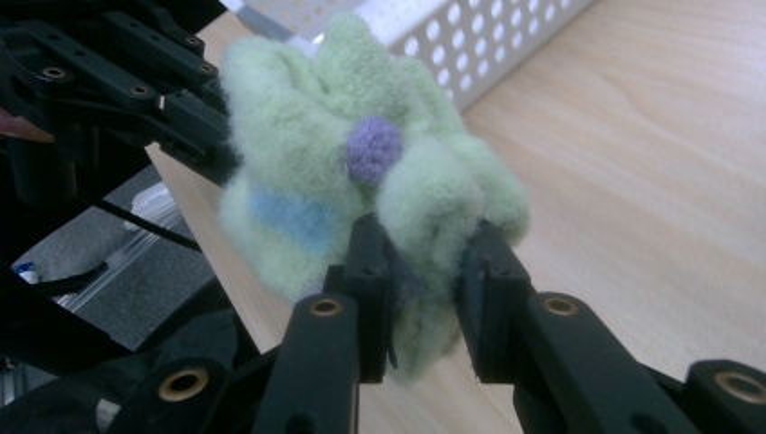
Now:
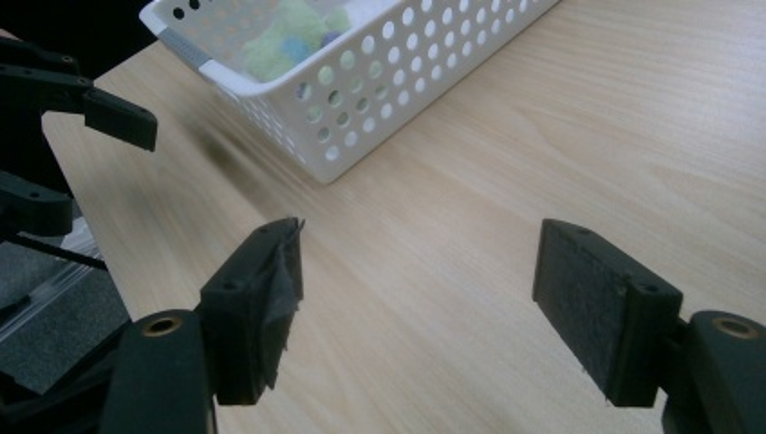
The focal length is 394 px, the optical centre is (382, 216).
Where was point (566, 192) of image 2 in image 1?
[663, 165]
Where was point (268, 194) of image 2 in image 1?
hidden
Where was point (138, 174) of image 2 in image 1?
hidden
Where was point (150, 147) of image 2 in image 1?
hidden
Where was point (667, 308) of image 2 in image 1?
on the gripper
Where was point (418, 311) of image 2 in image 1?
hidden
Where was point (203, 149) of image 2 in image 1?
hidden
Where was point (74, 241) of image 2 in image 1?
[141, 212]
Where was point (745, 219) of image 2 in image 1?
out of view
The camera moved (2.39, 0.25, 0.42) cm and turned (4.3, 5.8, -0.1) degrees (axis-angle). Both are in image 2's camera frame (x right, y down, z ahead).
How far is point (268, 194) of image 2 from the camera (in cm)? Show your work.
Match in image 1: hidden, so can't triangulate
Depth ≈ 26.7 cm
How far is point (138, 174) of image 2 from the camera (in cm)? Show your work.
Match in image 1: hidden, so can't triangulate
Depth ≈ 32.3 cm
